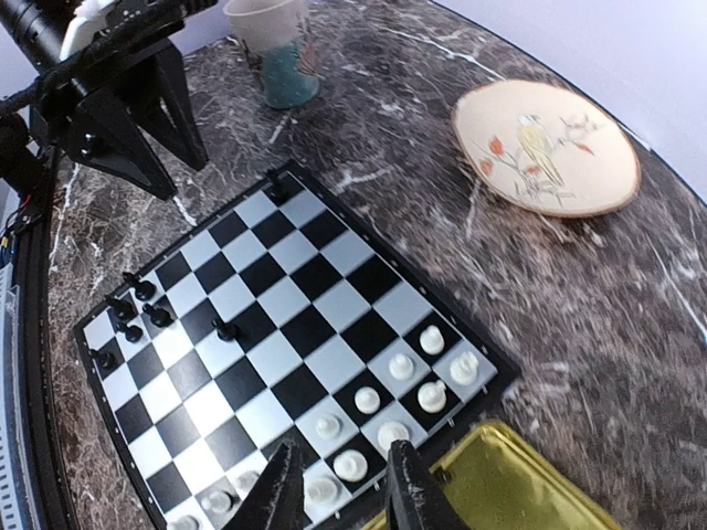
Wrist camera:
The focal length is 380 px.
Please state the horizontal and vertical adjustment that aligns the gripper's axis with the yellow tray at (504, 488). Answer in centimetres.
Go 10.7 centimetres right and 13.8 centimetres down.
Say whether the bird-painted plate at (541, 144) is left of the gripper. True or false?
false
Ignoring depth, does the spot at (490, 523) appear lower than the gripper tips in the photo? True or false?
True.
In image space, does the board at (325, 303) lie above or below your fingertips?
The board at (325, 303) appears above the fingertips in the shot.
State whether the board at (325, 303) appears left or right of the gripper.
Left, judging by the image.
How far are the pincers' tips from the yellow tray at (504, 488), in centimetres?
Something like 18.5 centimetres.
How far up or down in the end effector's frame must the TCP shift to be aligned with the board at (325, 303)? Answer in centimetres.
You'd move 5.9 centimetres down.
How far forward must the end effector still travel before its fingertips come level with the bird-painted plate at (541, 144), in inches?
Around 11.7 inches to go.
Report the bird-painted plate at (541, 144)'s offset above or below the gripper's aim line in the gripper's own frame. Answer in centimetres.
Move 5.4 centimetres up.
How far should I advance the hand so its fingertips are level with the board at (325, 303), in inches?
It's 7.1 inches.
